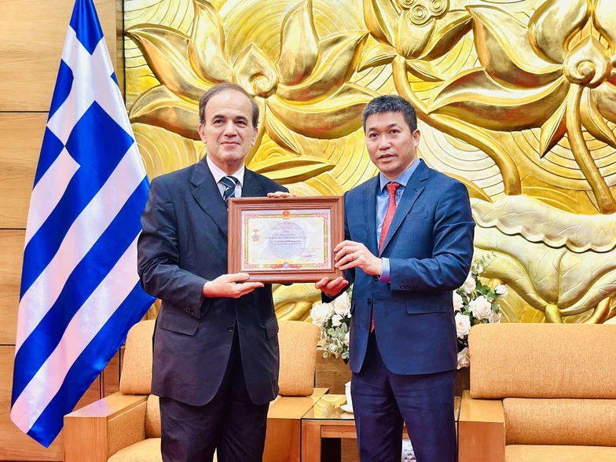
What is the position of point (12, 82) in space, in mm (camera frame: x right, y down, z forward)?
(-1695, -856, 4000)

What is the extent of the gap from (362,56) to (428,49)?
0.36m

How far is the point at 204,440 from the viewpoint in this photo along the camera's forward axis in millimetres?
2100

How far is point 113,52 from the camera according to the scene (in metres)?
4.02

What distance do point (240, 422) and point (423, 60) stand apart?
239 centimetres

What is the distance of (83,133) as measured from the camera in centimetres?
372

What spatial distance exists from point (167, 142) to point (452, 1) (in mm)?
1778

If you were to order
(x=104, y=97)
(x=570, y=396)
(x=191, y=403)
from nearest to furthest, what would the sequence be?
(x=191, y=403)
(x=570, y=396)
(x=104, y=97)

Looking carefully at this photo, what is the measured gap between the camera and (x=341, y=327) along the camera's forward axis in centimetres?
333

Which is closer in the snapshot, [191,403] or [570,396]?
[191,403]

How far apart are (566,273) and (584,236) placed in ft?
0.69

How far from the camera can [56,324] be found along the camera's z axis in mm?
3622

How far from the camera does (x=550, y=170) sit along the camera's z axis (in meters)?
3.66

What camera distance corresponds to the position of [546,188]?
145 inches

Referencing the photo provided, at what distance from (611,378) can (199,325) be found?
205 cm

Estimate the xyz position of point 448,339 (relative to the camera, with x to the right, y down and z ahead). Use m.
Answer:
(0.46, 0.35, 2.29)

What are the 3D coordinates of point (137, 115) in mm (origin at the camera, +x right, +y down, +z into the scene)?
(-995, -678, 4075)

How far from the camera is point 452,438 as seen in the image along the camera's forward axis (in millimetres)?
2275

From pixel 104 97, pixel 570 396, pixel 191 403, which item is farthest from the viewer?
pixel 104 97

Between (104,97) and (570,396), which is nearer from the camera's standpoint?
(570,396)

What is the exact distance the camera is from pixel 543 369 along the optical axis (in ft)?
10.6

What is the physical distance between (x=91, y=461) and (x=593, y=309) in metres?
2.55
